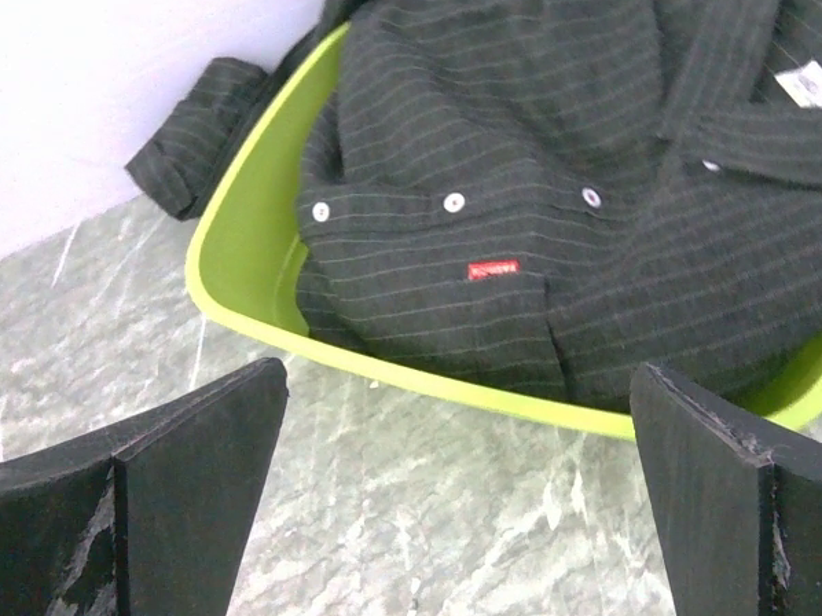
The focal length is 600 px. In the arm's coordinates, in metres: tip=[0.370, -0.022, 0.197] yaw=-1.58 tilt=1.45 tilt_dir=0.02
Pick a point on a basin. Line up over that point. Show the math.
Basin: at (248, 233)
Where the gripper would land: (560, 531)
Offset right in the picture ~ -0.179 m
Offset up in the picture ~ 0.177 m
Picture right, in the arm's axes = (cos(yaw), sin(yaw)) = (cos(-1.58), sin(-1.58)) = (-0.009, -1.000)
Picture up, in the arm's axes = (-sin(yaw), cos(yaw)) = (1.000, -0.009)
Move = offset right * picture right + offset up * picture up = -0.179 * (-0.009, -1.000) + 0.177 * (1.000, -0.009) = (0.179, 0.177) m
Goal = tip + move = (0.370, -0.022) + (0.179, 0.177) = (0.549, 0.155) m
Length of the move = sqrt(0.179**2 + 0.177**2) = 0.252 m
Lined up before moving (within 0.02 m)? 0.252 >= 0.02, so no
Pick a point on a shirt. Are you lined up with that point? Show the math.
Shirt: at (575, 205)
Where the gripper would land: (560, 531)
Offset right in the picture ~ 0.029 m
Offset up in the picture ~ 0.148 m
Picture right, in the arm's axes = (cos(yaw), sin(yaw)) = (cos(-1.58), sin(-1.58)) = (-0.009, -1.000)
Picture up, in the arm's axes = (-sin(yaw), cos(yaw)) = (1.000, -0.009)
Move = offset right * picture right + offset up * picture up = 0.029 * (-0.009, -1.000) + 0.148 * (1.000, -0.009) = (0.148, -0.030) m
Goal = tip + move = (0.370, -0.022) + (0.148, -0.030) = (0.518, -0.052) m
Length of the move = sqrt(0.148**2 + (-0.030)**2) = 0.151 m
Lined up (within 0.02 m)? 0.151 >= 0.02, so no
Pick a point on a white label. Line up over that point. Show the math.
White label: at (813, 84)
Where the gripper would land: (560, 531)
Offset right in the picture ~ 0.155 m
Offset up in the picture ~ 0.188 m
Picture right, in the arm's axes = (cos(yaw), sin(yaw)) = (cos(-1.58), sin(-1.58)) = (-0.009, -1.000)
Picture up, in the arm's axes = (-sin(yaw), cos(yaw)) = (1.000, -0.009)
Move = offset right * picture right + offset up * picture up = 0.155 * (-0.009, -1.000) + 0.188 * (1.000, -0.009) = (0.187, -0.157) m
Goal = tip + move = (0.370, -0.022) + (0.187, -0.157) = (0.557, -0.179) m
Length of the move = sqrt(0.187**2 + (-0.157)**2) = 0.244 m
Lined up before moving (within 0.02 m)? 0.244 >= 0.02, so no
